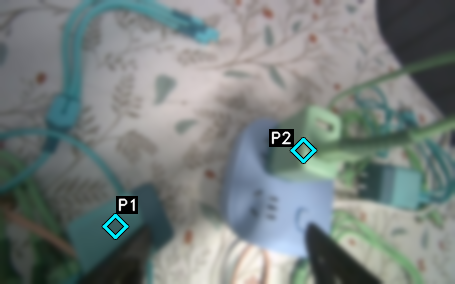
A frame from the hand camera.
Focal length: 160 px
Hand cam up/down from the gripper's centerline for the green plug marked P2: Up.
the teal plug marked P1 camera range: 93 mm.
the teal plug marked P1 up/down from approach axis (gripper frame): Up: 4 mm.
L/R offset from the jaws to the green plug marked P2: Right: 44 mm.
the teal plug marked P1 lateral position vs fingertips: Left: 64 mm.
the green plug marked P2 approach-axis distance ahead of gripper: 17 mm.
